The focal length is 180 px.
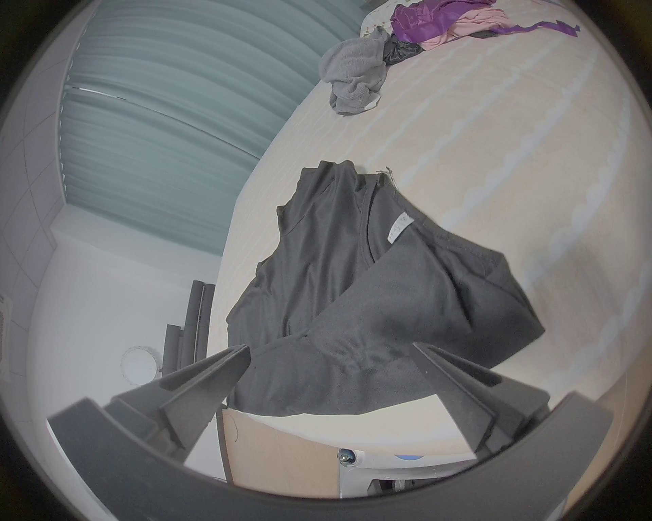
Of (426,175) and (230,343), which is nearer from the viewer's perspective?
(426,175)

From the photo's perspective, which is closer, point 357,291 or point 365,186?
point 357,291

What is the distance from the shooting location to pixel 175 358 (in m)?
1.427

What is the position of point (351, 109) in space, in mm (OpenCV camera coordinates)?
(54, -308, 287)

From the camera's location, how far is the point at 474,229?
0.117 metres

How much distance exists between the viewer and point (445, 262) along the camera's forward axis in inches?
4.90

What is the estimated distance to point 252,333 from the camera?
13.94 inches

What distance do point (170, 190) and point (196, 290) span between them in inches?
49.04

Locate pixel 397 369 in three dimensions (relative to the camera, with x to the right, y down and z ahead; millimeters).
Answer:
(58, 88, 121)

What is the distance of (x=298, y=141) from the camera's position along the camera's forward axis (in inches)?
21.42

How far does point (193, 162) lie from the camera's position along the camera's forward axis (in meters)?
1.242

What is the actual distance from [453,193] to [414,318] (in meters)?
0.120

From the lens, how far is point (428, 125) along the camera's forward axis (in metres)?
0.168

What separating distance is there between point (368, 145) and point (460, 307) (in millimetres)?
263

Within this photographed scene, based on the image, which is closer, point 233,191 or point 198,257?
point 233,191

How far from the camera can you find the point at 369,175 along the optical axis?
0.216 meters

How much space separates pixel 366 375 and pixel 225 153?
5.870 ft

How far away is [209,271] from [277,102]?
2.192 m

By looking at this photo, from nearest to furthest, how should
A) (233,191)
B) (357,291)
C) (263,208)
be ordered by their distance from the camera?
(357,291)
(263,208)
(233,191)

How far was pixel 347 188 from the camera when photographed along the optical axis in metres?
0.225

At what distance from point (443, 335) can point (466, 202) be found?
11.4cm

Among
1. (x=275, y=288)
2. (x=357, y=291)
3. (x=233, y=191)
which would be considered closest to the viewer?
(x=357, y=291)

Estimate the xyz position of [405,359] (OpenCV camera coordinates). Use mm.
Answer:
(63, 78, 120)
